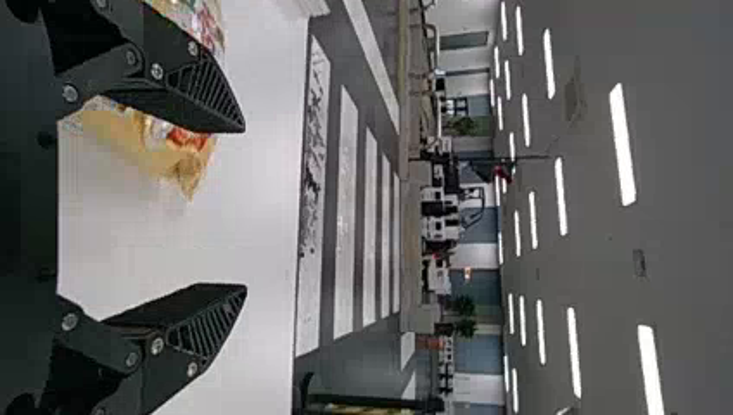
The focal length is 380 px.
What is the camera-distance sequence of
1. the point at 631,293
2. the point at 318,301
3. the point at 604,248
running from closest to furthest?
1. the point at 318,301
2. the point at 631,293
3. the point at 604,248

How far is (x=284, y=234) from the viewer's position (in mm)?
563

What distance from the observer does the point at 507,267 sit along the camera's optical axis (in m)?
12.50

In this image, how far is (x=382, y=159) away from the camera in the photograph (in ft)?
17.05

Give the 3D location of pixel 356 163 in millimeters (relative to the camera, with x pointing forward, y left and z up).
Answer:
(3885, 159, 439)

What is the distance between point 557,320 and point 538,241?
74.58 inches

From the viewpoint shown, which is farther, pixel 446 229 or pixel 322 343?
pixel 446 229

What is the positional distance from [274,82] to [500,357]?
14831mm

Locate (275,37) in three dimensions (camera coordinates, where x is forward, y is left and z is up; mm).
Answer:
(559, 144, 252)

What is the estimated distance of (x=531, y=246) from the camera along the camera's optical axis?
337.44 inches

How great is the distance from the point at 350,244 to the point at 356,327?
857mm

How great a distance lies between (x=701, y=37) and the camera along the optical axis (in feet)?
8.55

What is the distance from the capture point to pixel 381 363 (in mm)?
4765

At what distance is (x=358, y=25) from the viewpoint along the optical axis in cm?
408.0

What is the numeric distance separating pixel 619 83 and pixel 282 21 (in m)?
4.36

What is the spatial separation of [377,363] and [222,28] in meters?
4.70

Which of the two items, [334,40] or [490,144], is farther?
[490,144]

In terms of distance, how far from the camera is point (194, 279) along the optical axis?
370 mm

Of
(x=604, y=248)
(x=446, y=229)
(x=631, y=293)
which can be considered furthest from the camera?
(x=446, y=229)

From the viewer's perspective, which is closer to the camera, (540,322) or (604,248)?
(604,248)

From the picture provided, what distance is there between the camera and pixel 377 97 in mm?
4970

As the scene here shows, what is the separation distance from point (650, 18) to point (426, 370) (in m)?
9.78

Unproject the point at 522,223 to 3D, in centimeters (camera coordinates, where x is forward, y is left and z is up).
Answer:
(964.9, -387.4, -46.5)
